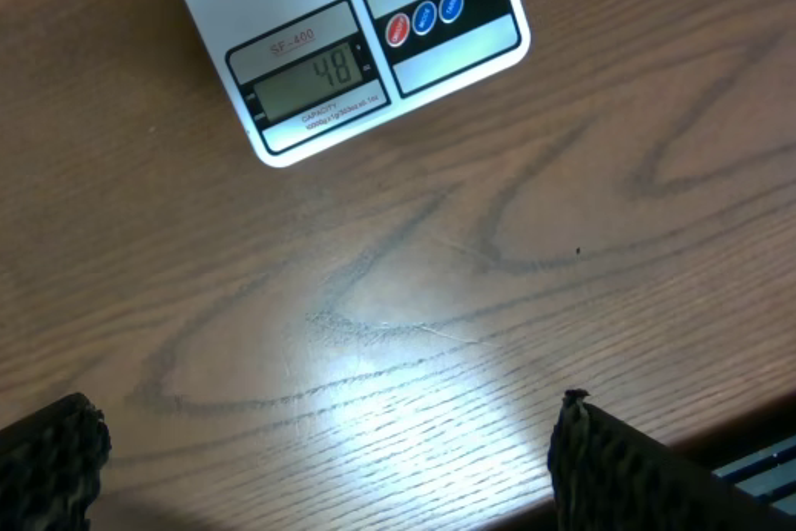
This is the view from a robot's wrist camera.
Does the display have a width below 0.01 m? Write 1 for yes and 0 for no.

0

What displacement of the white digital kitchen scale at (338, 49), in camera-frame left/right, up/down and forward/back, would make it coincide with the display at (324, 75)?

0.007 m left, 0.012 m down, 0.003 m forward.

